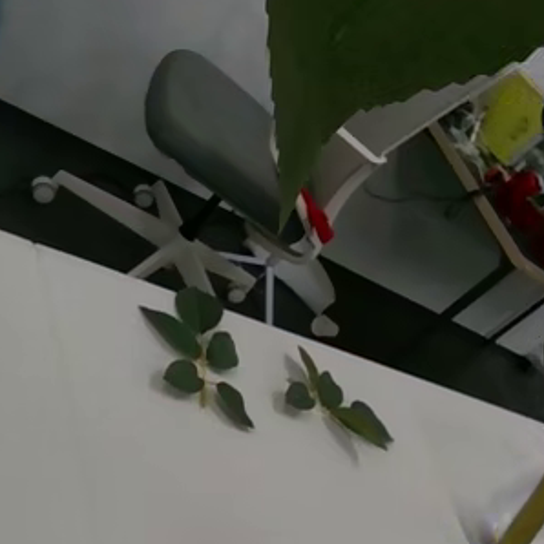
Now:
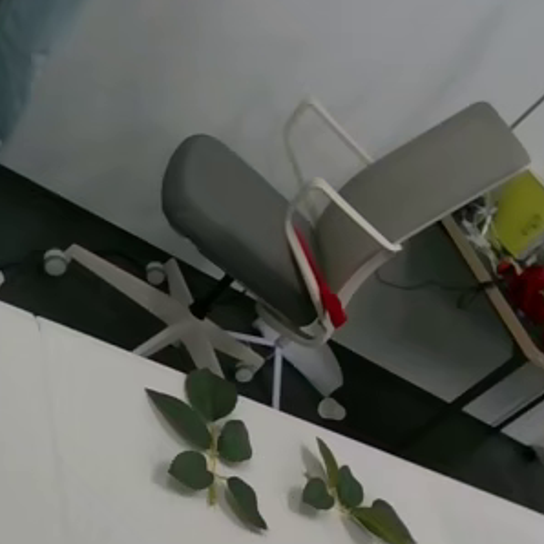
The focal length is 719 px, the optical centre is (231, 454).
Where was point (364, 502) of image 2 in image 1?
[343, 403]
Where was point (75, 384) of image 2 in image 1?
[76, 303]
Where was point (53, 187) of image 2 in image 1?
[35, 111]
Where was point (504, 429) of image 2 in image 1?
[498, 340]
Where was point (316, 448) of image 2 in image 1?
[298, 355]
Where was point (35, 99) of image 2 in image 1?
[11, 19]
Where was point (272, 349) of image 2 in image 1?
[264, 268]
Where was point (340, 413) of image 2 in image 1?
[333, 329]
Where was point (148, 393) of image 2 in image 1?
[141, 310]
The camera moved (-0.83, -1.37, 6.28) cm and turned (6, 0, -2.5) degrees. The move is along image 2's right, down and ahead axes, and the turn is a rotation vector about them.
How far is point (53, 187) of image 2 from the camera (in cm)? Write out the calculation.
Same point in image 1: (35, 111)
Lens distortion: small
Without the rotation = (35, 111) rotated by (-6, 0, 2.5) degrees = (56, 192)
Shift in y = 192 - 187 = 5 px, too small to triangulate
Depth ≈ 202.7 cm
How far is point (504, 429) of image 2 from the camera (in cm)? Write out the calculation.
Same point in image 1: (498, 340)
Lens distortion: small
Without the rotation = (498, 340) rotated by (-6, 0, 2.5) degrees = (498, 428)
Shift in x = 498 - 504 = -6 px, too small to triangulate
Depth ≈ 375.1 cm
